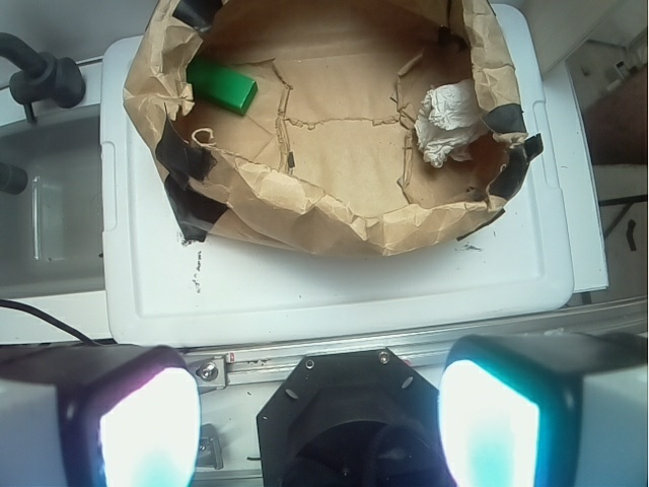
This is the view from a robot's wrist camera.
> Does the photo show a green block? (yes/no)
Yes
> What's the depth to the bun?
Bun not visible
